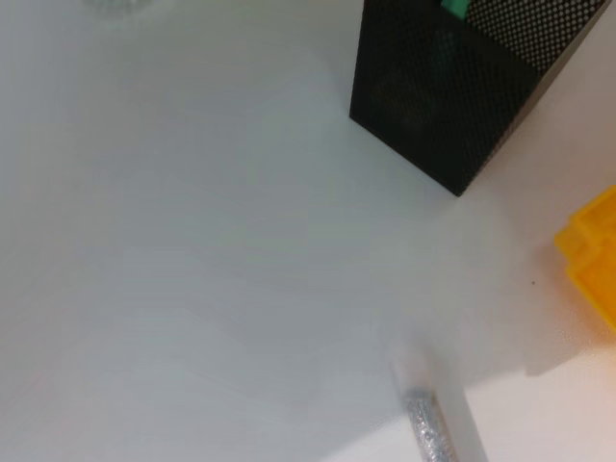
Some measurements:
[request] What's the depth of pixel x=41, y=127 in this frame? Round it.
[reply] Maybe 30 cm.
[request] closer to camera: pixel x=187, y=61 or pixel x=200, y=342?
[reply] It looks like pixel x=200, y=342 is nearer.
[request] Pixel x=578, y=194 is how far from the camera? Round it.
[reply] Pixel x=578, y=194 sits about 29 cm away.
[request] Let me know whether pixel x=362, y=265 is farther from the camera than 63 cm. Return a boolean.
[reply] False
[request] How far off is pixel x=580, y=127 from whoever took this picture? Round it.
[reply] Looks like 30 cm.
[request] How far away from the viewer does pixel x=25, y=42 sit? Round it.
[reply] I'd estimate 31 cm.
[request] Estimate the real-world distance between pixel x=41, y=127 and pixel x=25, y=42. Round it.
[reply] 5 cm or so.
